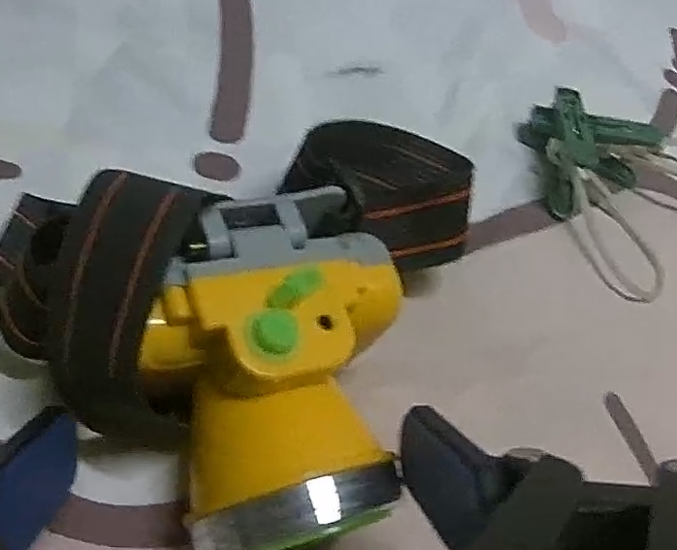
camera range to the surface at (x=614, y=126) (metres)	0.26
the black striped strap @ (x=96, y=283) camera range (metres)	0.13
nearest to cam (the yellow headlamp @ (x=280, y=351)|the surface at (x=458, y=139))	yellow headlamp @ (x=280, y=351)
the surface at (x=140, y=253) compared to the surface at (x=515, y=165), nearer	surface at (x=140, y=253)
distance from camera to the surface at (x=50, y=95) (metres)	0.22
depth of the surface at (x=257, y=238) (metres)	0.15
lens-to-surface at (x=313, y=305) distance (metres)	0.15
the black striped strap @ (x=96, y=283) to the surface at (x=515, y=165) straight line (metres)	0.17
